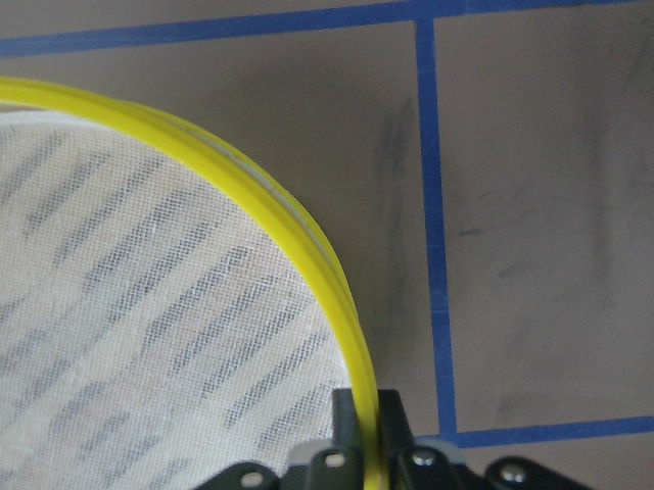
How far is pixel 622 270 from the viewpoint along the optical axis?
10.19 inches

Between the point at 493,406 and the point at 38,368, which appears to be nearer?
the point at 38,368

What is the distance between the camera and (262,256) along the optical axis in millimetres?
159

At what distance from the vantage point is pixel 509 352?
264 mm

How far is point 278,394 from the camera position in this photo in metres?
0.167

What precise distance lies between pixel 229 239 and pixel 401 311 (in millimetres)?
131

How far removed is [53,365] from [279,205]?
0.108 m

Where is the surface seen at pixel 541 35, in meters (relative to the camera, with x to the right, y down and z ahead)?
(0.108, -0.107, 0.244)

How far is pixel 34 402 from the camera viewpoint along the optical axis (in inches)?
6.69

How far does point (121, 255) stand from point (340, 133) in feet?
0.434

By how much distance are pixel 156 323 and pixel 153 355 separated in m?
0.012

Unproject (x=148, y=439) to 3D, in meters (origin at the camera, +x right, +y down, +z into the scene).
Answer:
(-0.068, 0.072, 0.172)

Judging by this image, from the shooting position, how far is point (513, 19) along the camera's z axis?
24.3 centimetres

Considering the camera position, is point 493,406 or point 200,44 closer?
point 200,44

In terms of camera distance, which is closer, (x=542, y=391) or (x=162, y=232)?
(x=162, y=232)

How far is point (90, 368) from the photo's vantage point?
169 millimetres

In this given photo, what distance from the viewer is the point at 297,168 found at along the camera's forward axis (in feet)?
0.827
